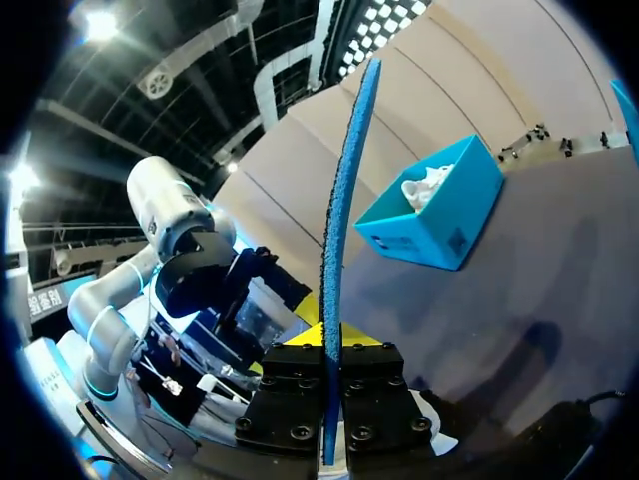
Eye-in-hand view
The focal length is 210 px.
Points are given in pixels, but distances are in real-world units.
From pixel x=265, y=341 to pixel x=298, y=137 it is 2.09 meters.
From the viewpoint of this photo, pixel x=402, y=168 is 1.93 meters away.
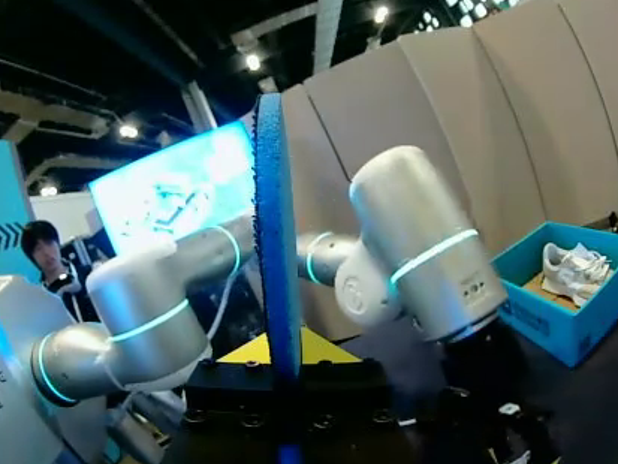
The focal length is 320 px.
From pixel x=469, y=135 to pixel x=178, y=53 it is 4.86 meters.
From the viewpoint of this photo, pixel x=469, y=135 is 1.77 meters away.
